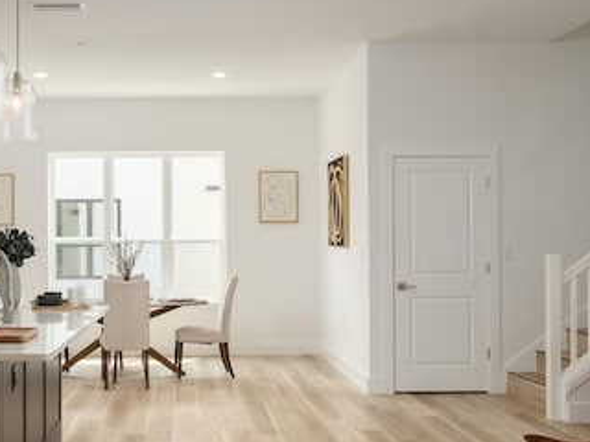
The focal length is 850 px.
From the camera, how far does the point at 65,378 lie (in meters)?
7.58

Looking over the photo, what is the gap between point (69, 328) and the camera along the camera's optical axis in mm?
3522

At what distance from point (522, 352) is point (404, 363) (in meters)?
0.94

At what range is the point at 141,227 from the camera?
9108 millimetres

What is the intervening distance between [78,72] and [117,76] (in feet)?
1.27

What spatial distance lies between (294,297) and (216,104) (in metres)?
2.24

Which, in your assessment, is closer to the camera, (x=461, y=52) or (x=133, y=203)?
(x=461, y=52)

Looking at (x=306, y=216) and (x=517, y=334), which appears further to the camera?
(x=306, y=216)

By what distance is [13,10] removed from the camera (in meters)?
5.48

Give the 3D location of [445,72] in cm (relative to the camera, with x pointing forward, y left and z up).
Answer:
(705, -118, 119)

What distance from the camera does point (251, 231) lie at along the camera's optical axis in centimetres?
914

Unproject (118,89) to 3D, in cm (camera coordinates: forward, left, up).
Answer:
(843, 177, 133)

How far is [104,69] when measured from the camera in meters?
7.42

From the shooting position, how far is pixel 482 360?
6982 mm

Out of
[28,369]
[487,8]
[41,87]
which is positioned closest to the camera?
[28,369]

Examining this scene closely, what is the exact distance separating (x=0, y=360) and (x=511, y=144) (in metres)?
5.25

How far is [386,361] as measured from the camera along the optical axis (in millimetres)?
6876

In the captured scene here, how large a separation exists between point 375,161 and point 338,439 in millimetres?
2476

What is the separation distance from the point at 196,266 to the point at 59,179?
1.76m

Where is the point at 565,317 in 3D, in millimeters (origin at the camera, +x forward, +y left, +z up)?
(6957, -2079, -757)

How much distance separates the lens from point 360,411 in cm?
617

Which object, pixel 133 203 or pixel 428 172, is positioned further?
pixel 133 203

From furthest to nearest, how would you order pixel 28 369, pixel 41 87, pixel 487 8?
pixel 41 87, pixel 487 8, pixel 28 369
